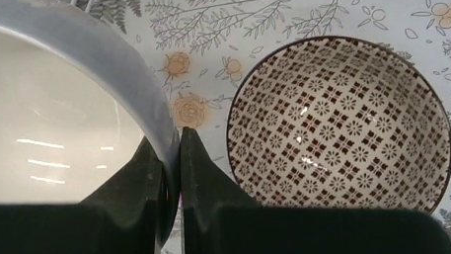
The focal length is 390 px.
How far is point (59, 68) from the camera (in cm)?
14.9
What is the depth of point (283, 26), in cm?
28.3
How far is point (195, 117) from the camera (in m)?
0.310
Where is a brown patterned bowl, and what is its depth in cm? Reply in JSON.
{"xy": [338, 126], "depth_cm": 25.9}
